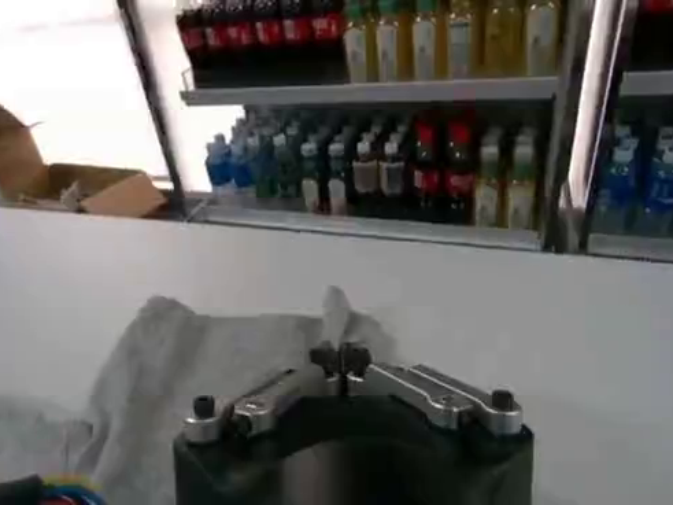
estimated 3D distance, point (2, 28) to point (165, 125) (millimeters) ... 961
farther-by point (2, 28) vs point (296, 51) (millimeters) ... 1082
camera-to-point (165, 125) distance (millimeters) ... 2025
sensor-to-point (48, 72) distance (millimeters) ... 2168
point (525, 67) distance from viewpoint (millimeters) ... 881
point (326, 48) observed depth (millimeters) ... 1012
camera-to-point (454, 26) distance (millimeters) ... 892
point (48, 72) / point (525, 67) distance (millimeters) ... 2242
